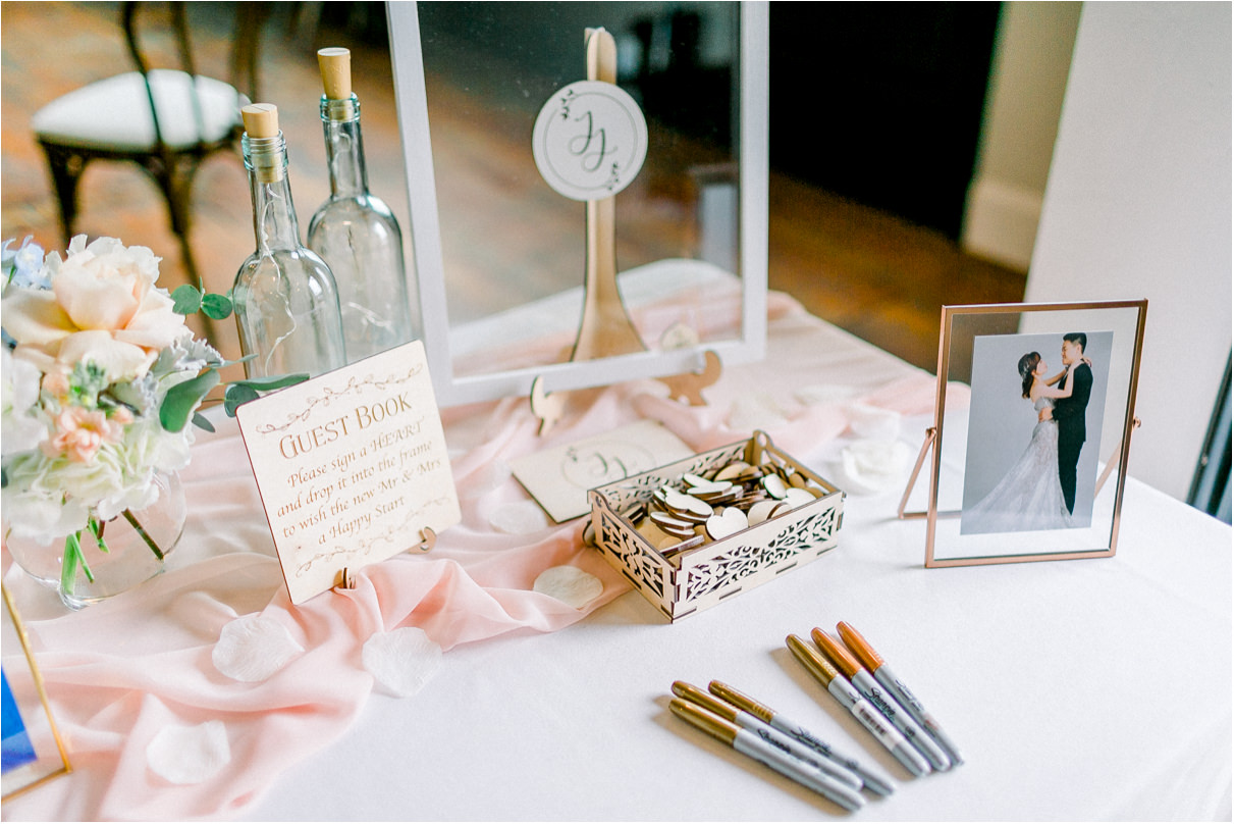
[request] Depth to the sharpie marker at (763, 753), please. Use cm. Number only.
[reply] 74.3
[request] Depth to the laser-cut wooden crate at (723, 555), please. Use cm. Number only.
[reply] 84.6
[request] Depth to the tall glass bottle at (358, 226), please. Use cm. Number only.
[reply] 97.4
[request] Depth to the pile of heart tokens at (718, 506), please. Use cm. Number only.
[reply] 91.0
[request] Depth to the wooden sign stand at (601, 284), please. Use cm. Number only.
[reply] 107.2
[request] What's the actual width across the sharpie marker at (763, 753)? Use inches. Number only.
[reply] 0.4
